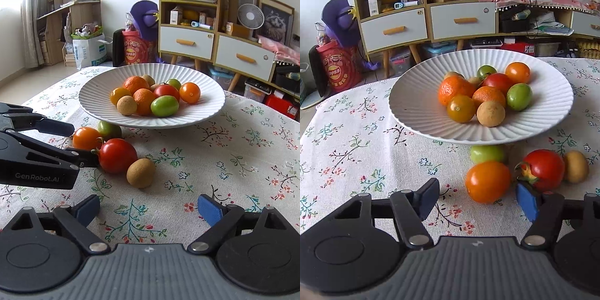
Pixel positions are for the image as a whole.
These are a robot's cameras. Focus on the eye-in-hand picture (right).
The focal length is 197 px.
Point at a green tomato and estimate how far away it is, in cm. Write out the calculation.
Pixel: (486, 154)
Edge pixels: (470, 154), (506, 154)
Size in pixels = 506 − 470 = 36 px
Physical size ≈ 3.1 cm
Distance from the camera = focal length × physical size / size in pixels = 197 × 3.1 / 36 = 17.0 cm
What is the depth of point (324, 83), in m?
0.938
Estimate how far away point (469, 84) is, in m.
0.212
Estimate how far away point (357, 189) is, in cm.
16.0
